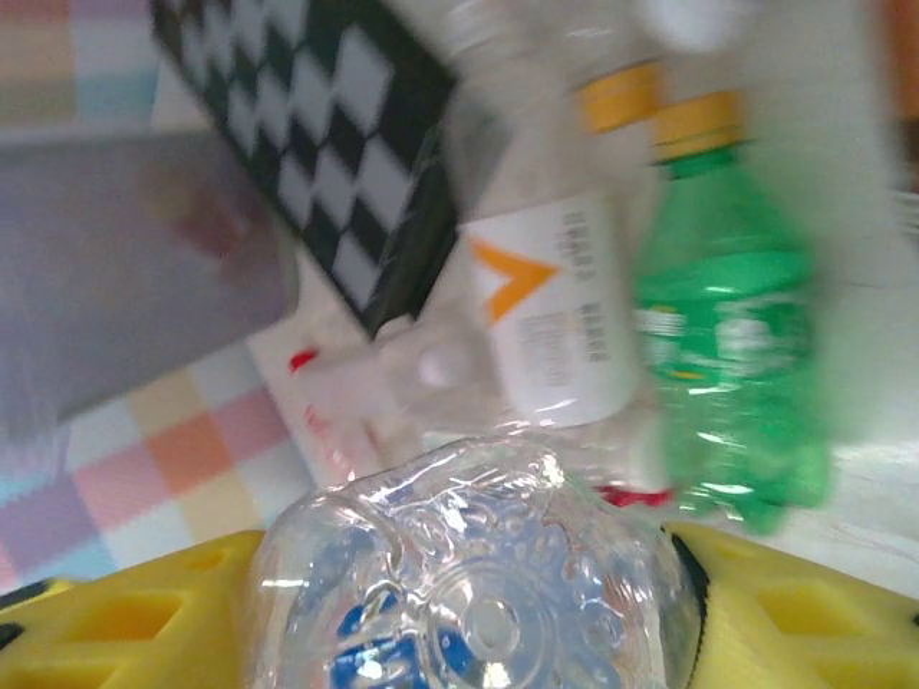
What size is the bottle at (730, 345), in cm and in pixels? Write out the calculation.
Real size ≈ 15.3 cm
Opposite edges: (710, 96), (744, 518)
Size in the image = √((744 − 710)² + (518 − 96)²) = 423 px
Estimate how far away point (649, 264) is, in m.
0.204
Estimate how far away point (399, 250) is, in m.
0.341
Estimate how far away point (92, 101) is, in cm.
66.3
